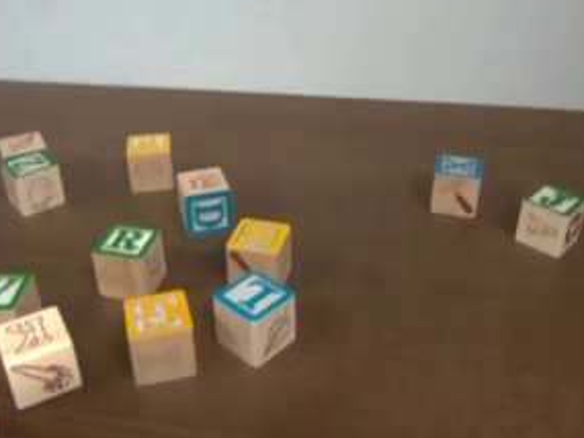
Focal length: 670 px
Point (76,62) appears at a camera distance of 64.4 cm.
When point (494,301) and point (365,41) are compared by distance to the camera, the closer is point (494,301).
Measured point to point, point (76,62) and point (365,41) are 28.3 cm apart.
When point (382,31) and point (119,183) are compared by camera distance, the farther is point (382,31).
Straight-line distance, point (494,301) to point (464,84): 28.5 cm.
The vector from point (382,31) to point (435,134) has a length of 10.6 cm.
